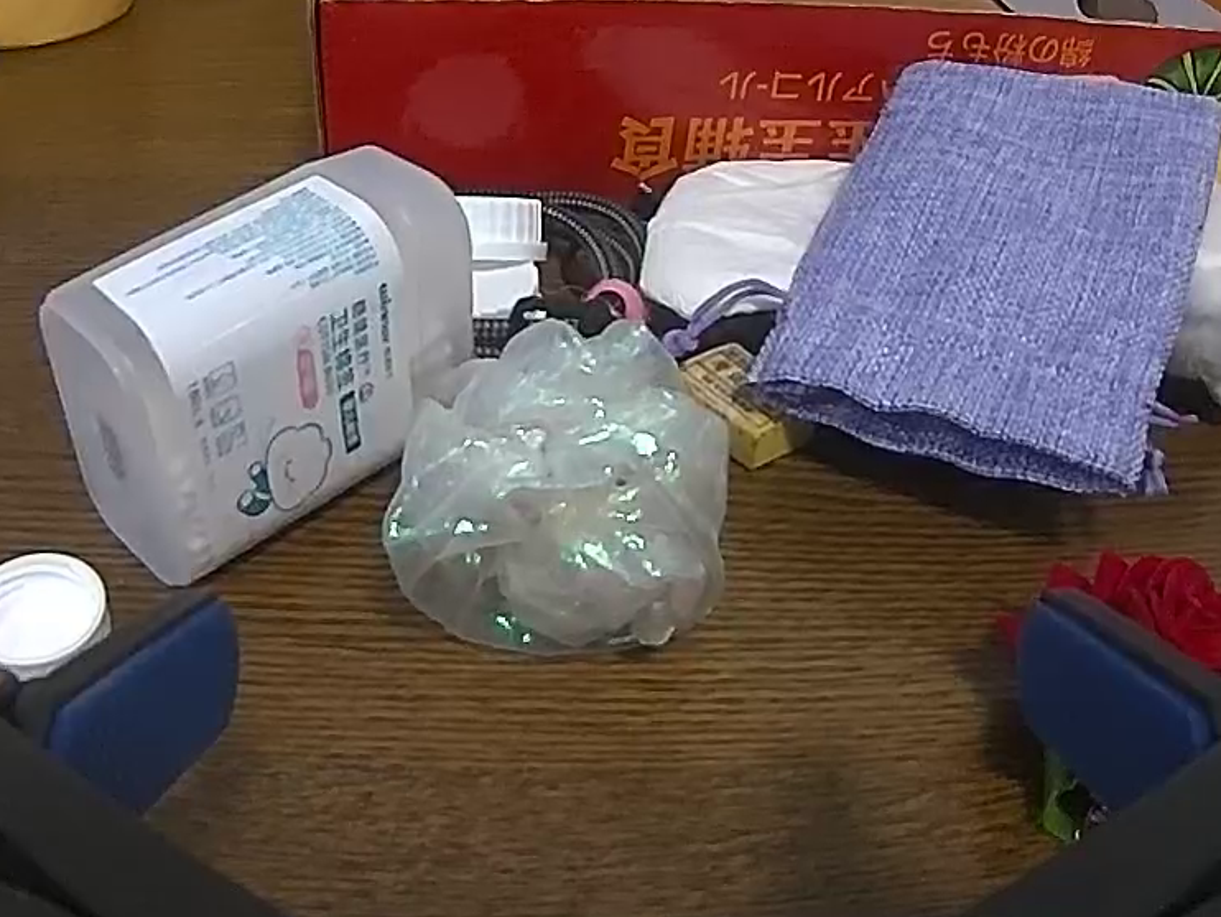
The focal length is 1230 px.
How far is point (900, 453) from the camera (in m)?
0.286
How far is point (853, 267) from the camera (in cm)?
28.5
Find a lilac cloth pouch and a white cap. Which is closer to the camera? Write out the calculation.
Lilac cloth pouch: at (989, 288), depth ≈ 27.4 cm
White cap: at (30, 614), depth ≈ 21.2 cm
Compare the depths: 21.2 < 27.4
Closer to the camera: white cap
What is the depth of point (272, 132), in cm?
40.9
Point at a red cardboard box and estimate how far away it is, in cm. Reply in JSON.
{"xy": [606, 20], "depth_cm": 33.5}
